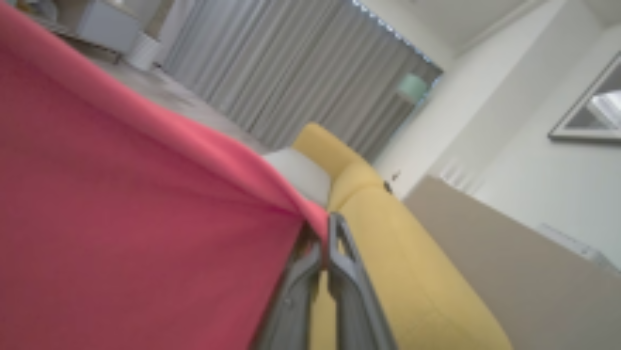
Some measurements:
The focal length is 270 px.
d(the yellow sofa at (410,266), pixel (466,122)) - 135 centimeters
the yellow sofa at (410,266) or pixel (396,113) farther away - pixel (396,113)
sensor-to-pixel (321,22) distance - 337 centimeters
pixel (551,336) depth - 47 centimeters
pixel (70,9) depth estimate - 210 centimeters
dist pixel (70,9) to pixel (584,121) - 329 centimeters
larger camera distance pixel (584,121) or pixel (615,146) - pixel (584,121)
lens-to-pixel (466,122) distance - 159 centimeters
